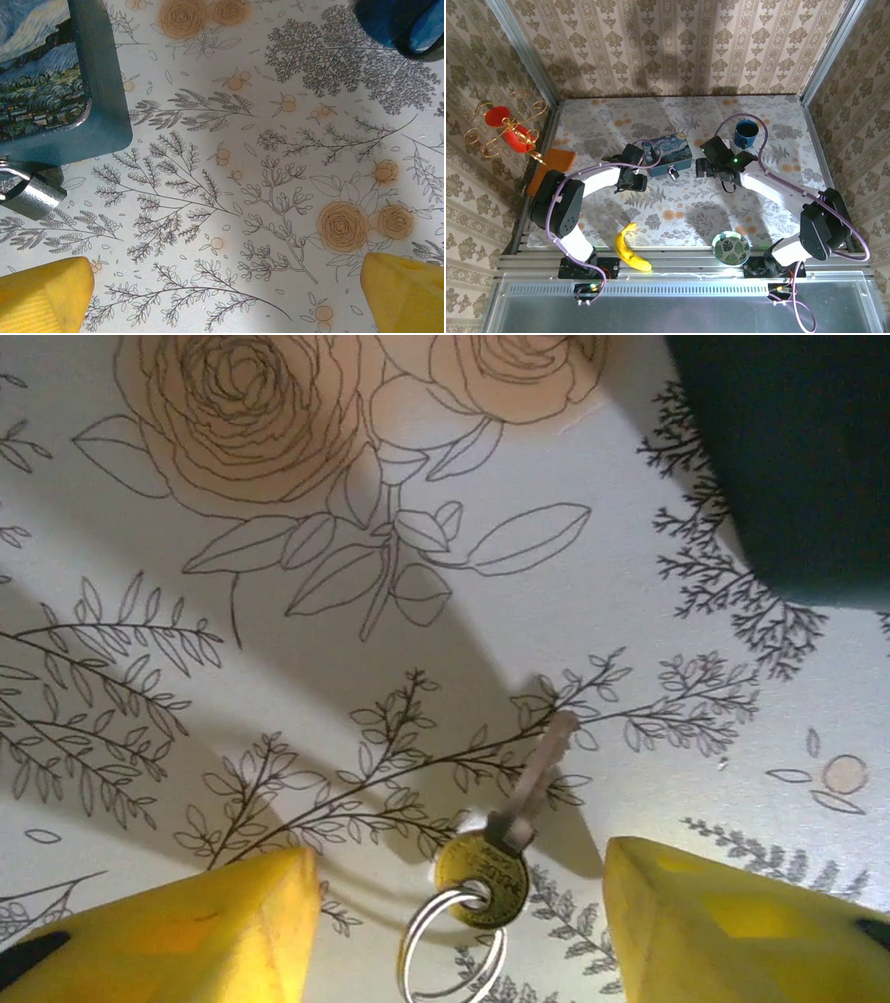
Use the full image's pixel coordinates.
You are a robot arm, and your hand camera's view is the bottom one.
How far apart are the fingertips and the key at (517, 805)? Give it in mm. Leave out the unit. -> 15
